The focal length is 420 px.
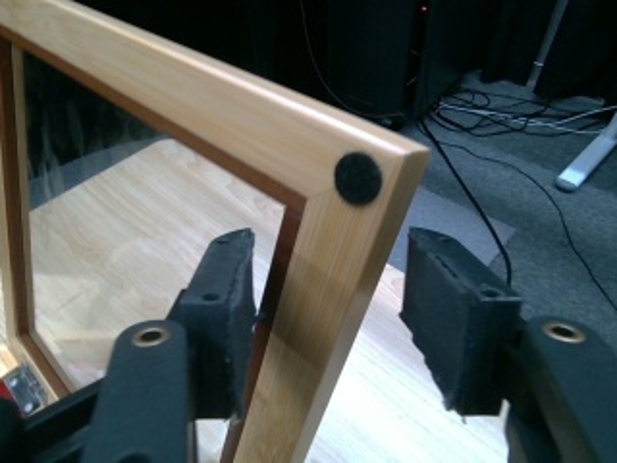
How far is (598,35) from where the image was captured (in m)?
1.601

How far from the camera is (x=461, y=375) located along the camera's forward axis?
0.247 feet

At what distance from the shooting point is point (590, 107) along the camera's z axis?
1.734 metres

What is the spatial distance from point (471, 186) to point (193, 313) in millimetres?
1506

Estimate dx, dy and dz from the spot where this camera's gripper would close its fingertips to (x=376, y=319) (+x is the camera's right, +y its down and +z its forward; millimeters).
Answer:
(55, 71, 261)

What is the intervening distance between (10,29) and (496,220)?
4.504 feet

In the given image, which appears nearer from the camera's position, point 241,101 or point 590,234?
point 241,101

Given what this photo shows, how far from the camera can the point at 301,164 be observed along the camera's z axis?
0.264 ft

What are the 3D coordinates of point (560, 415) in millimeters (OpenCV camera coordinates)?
(33, 24, 55)

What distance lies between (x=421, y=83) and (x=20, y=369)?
1.531 meters

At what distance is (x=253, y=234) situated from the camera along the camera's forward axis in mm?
95

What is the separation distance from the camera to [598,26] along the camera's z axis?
62.07 inches

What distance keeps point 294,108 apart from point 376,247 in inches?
1.19

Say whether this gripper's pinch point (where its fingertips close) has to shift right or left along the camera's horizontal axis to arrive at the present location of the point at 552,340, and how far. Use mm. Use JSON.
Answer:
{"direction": "right", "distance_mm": 32}

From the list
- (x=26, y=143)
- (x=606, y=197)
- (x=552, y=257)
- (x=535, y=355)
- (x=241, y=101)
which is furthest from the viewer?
(x=606, y=197)

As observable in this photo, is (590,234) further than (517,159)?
No

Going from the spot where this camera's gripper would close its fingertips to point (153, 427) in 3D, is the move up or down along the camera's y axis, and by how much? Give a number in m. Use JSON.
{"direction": "down", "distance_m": 0.016}

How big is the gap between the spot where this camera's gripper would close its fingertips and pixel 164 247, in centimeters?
6.6

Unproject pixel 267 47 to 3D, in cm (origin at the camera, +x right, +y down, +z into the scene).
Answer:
(-14.1, -62.6, 141.6)

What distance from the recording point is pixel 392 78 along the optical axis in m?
1.486

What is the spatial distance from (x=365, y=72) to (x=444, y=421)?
4.556ft

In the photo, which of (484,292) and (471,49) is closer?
(484,292)

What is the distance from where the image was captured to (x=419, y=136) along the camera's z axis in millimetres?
1656

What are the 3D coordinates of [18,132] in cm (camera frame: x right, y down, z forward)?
(-14.5, -5.0, 20.3)

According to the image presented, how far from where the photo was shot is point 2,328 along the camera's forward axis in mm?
372

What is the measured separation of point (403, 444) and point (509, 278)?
1.009 metres

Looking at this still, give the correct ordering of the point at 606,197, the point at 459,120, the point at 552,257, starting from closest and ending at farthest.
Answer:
1. the point at 552,257
2. the point at 606,197
3. the point at 459,120
